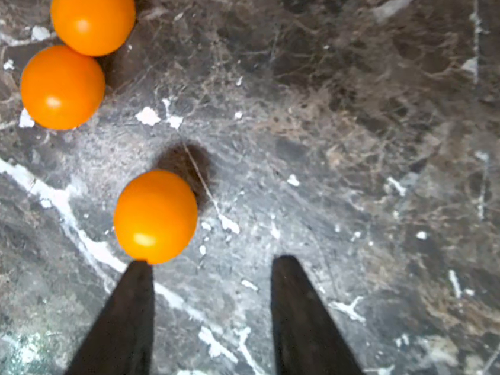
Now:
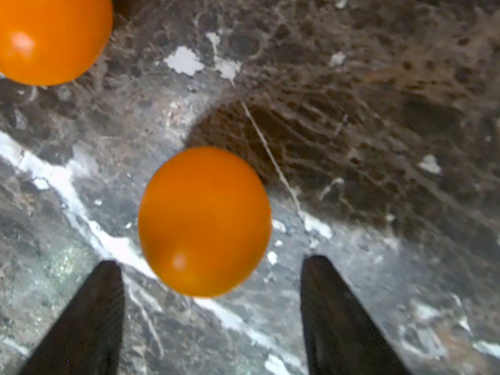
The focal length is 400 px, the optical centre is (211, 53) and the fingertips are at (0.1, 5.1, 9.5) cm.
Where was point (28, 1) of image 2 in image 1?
[58, 79]
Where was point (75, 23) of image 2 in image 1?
[84, 91]
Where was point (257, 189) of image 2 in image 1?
[192, 200]
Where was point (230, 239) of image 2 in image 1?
[176, 236]
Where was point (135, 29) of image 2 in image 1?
[118, 96]
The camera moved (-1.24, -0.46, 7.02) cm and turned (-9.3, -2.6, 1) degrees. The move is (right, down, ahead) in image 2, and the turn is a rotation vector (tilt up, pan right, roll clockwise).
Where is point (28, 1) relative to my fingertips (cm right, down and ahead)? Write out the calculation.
In image 1: (58, 79)
Lens distortion: small
Without the rotation = (58, 79) rotated by (9.3, 2.6, -1) degrees = (78, 16)
Parallax in x = 78 - 28 = 50 px
Pixels from centre = 78 - 211 = -133 px
Depth = (focal length × move right - pixels from centre × move ahead) / parallax = (400 × (-1.24) - (-133) × 7.02) / 50 = (-496 - (-933.66)) / 50 = 437.66 / 50 = 8.8 cm
Right of the camera = (x - centre x) × depth / focal length = (28 - 211) × 8.8 / 400 = -4.0 cm
Down from the camera = (y - centre y) × depth / focal length = (1 - 53) × 8.8 / 400 = -1.1 cm
Offset = (right, down, depth) - fingertips = (-4.0, -1.1, 8.8) - (0.1, 5.1, 9.5) = (-4.1, -6.2, -0.7) cm
Between the fingers? no
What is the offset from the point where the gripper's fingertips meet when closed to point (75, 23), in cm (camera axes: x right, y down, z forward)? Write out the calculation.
In image 1: (84, 91)
Lens distortion: small
Without the rotation = (84, 91) rotated by (9.3, 2.6, -1) degrees = (104, 28)
Parallax in x = 104 - 75 = 29 px
Pixels from centre = 104 - 211 = -107 px
Depth = (focal length × move right - pixels from centre × move ahead) / parallax = (400 × (-1.24) - (-107) × 7.02) / 29 = (-496 - (-751.14)) / 29 = 255.14 / 29 = 8.8 cm
Right of the camera = (x - centre x) × depth / focal length = (75 - 211) × 8.8 / 400 = -3.0 cm
Down from the camera = (y - centre y) × depth / focal length = (23 - 53) × 8.8 / 400 = -0.7 cm
Offset = (right, down, depth) - fingertips = (-3.0, -0.7, 8.8) - (0.1, 5.1, 9.5) = (-3.1, -5.8, -0.7) cm
Between the fingers? no
